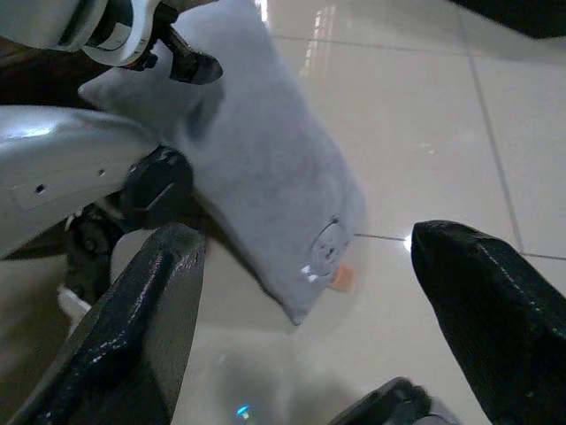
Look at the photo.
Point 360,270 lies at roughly 56.3 centimeters from the camera.
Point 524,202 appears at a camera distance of 63.7 centimeters.
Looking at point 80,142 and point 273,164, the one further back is point 273,164.
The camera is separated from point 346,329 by 51.3 centimeters.
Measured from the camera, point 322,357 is 49.3 centimeters away.
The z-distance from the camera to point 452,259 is 8.1 centimeters.
